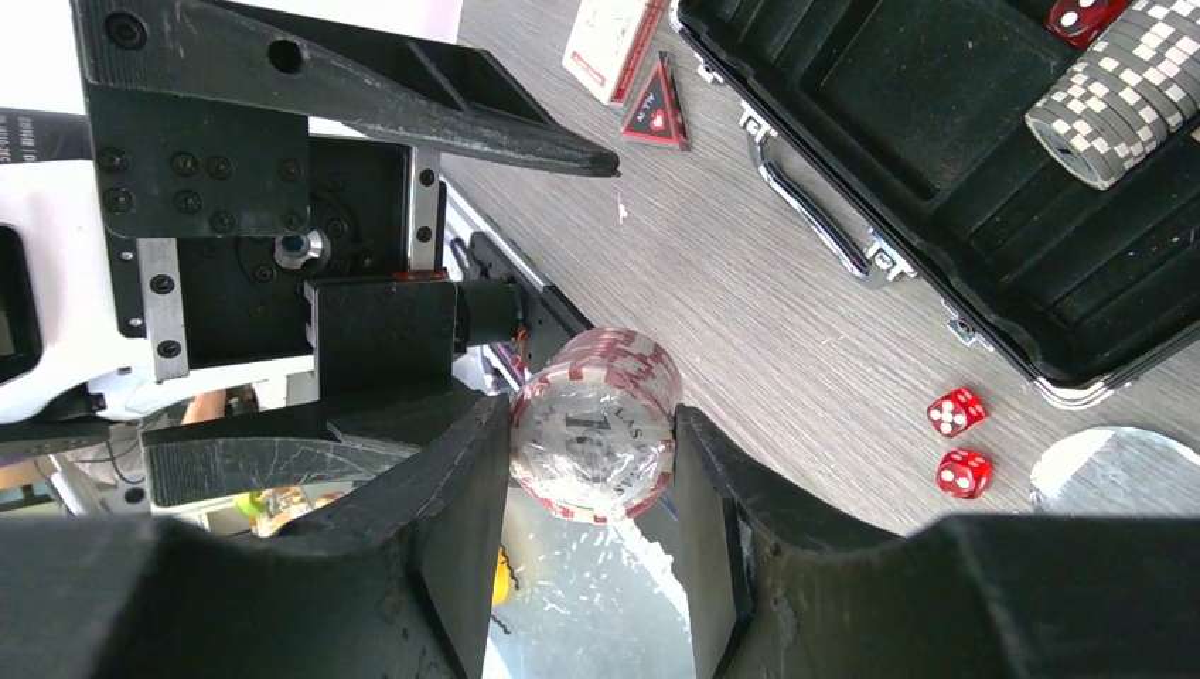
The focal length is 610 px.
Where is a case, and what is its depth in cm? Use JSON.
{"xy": [893, 85], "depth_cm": 29.3}
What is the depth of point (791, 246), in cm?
35.9
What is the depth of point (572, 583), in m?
0.591
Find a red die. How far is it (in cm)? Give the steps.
Pixel: (964, 470)
Edge pixels: (957, 495), (971, 452)
Size in the image = sqrt((971 - 957)**2 + (495 - 452)**2) = 45 px
Actual size ~ 2.2 cm
Depth = focal length * actual size / size in the image = 610 * 2.2 / 45 = 29.8 cm
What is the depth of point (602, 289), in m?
0.503
